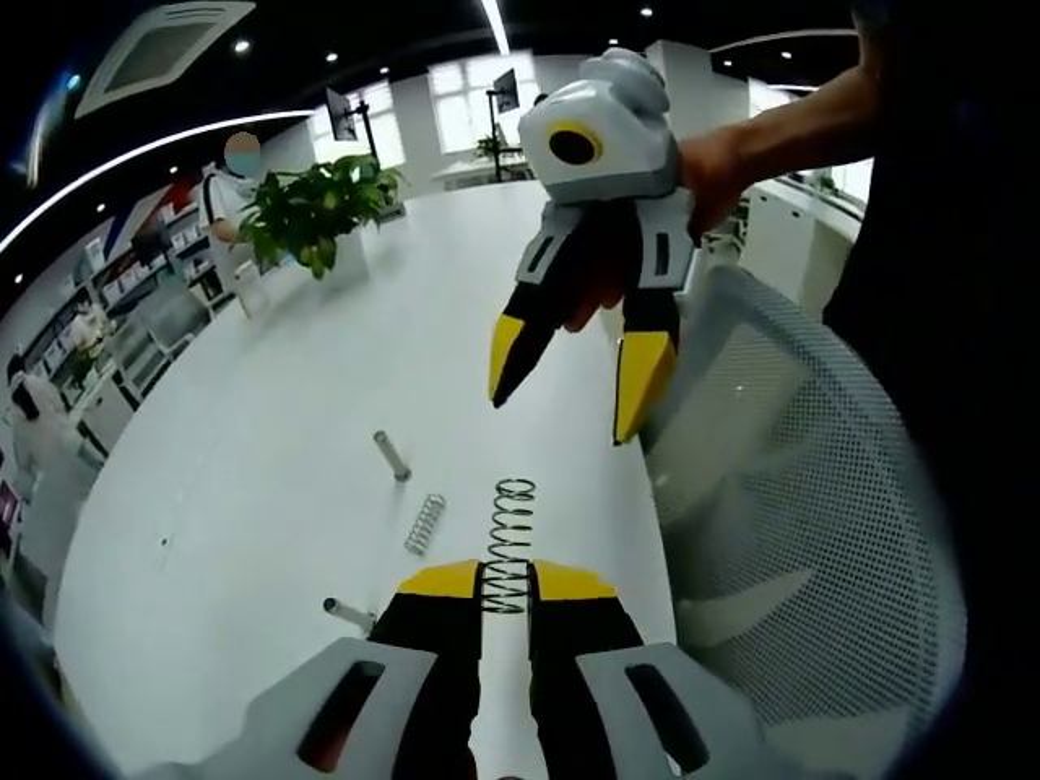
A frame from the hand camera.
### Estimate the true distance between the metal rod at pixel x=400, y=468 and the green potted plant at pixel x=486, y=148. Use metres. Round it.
about 4.08 meters

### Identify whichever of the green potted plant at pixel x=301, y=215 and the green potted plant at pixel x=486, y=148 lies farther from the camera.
the green potted plant at pixel x=486, y=148

